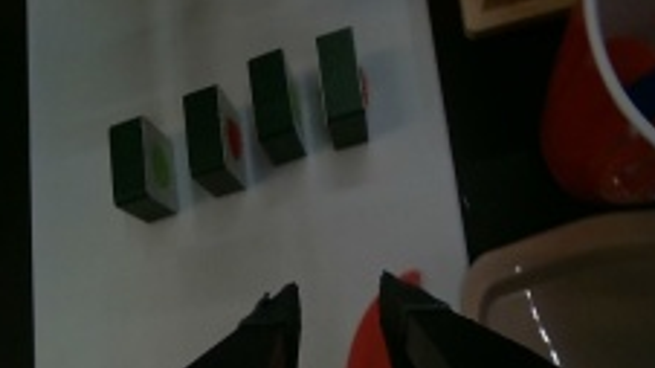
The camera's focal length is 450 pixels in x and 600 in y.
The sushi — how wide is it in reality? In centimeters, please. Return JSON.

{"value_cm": 2.0}

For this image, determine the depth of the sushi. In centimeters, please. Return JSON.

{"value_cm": 24.0}

